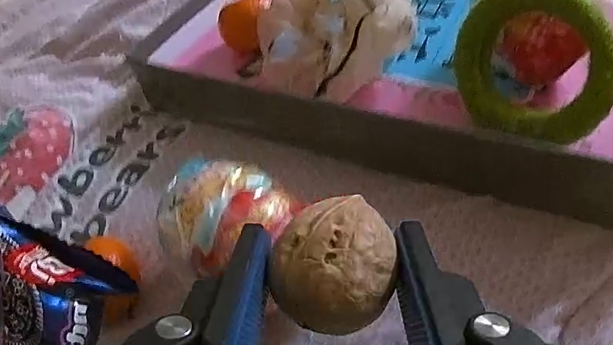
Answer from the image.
> From where the camera sits, is the colourful wrapped ball farther or closer than the packet?
farther
> Left or right: which way does the colourful wrapped ball travel to reach the packet in this shot?
left
> If someone dragged the brown walnut to the colourful wrapped ball, would that drag bring the object closer to the camera or farther from it?
farther
> With respect to the camera, is the brown walnut moved farther or closer when it's brought to the grey box seen at column 416, row 150?
farther
> In the photo, does the grey box seen at column 416, row 150 lie right or left of the packet?
right
